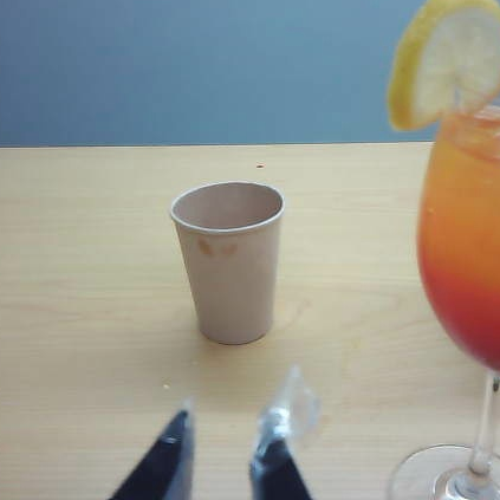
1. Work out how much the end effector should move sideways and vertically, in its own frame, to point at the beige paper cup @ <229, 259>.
Go 0.8 in to the left and 3.9 in down.
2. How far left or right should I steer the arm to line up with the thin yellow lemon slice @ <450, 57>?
Something like 2.5 in to the right.
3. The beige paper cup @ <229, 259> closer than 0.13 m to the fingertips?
nope
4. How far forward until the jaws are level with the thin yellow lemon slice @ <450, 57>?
4.2 in forward.
